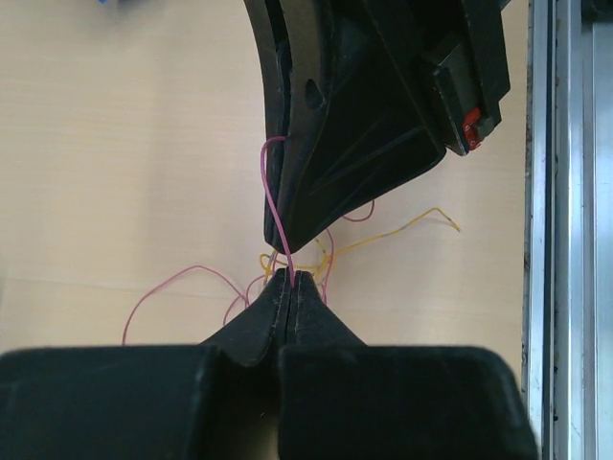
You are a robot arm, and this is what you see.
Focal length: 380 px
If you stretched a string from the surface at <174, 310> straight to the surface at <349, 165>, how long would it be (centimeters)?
19.3 cm

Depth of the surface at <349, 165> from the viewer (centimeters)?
13.8 cm

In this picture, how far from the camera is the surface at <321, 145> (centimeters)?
12.4 cm

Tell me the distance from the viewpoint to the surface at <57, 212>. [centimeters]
28.5 cm

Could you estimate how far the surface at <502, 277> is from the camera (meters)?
0.264 m

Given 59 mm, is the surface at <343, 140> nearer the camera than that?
no

